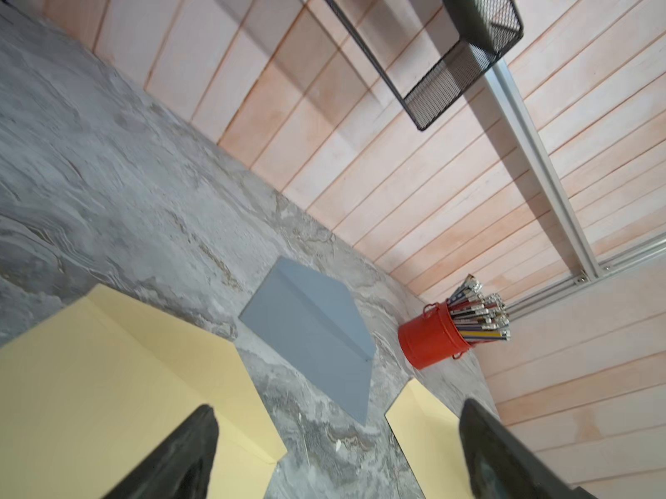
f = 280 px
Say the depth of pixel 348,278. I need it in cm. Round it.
The camera is 53 centimetres from pixel 348,278.
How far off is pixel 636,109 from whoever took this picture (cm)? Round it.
The depth is 48 centimetres.
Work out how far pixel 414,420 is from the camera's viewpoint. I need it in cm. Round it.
It's roughly 45 centimetres from the lens.
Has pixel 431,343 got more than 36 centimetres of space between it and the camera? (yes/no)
yes
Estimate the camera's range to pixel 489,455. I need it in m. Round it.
Roughly 0.07 metres from the viewpoint.
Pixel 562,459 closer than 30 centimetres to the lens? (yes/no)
no
